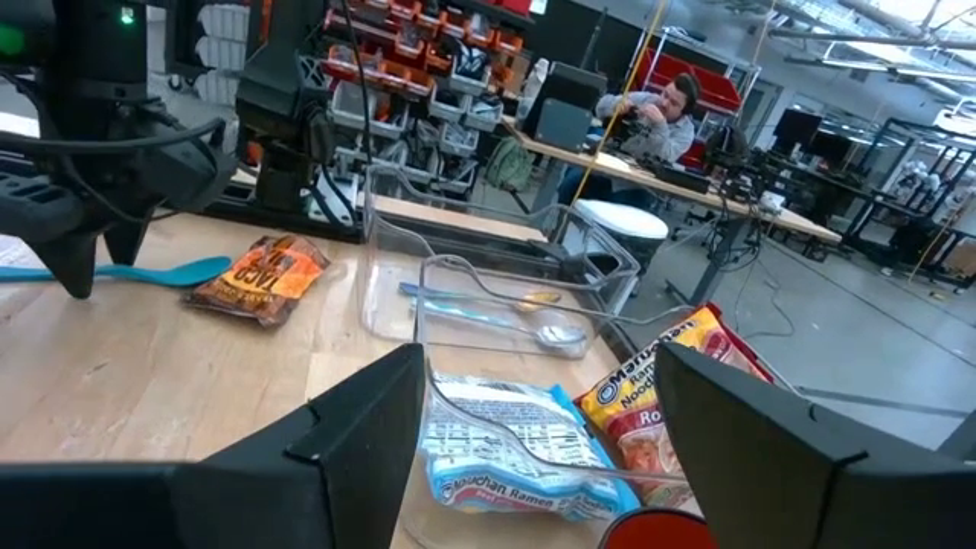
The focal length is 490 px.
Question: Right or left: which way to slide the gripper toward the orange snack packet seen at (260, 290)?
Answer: Left

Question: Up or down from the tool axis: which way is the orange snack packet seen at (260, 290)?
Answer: Down

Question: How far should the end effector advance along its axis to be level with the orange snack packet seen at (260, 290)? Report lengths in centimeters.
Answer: 28.1 cm

